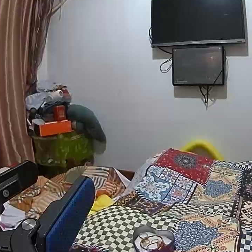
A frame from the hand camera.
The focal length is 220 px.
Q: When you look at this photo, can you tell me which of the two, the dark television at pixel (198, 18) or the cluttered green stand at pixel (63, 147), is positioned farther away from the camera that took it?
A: cluttered green stand
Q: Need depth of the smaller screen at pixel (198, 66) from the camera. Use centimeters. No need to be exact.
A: 146
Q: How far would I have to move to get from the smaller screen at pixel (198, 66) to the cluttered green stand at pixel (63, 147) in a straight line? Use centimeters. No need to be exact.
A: 125
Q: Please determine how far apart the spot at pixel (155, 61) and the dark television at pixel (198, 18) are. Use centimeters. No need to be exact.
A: 49
